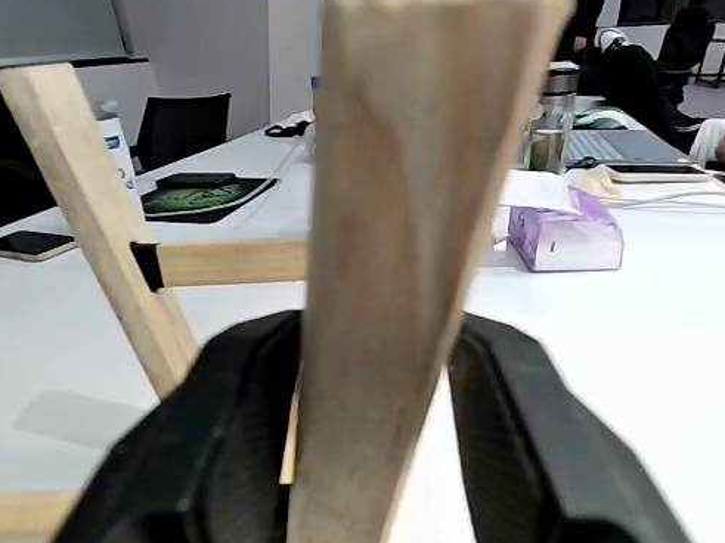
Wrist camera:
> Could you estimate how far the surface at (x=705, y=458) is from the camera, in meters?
Maybe 0.265m.
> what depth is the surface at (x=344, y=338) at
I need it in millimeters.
71mm or so.
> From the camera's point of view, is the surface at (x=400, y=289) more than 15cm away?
No
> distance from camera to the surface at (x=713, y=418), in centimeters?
Its depth is about 29.4cm.
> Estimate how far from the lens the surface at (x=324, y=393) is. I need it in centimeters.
Maybe 7.6cm.
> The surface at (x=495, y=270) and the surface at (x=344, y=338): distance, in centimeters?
Just about 48.1cm.
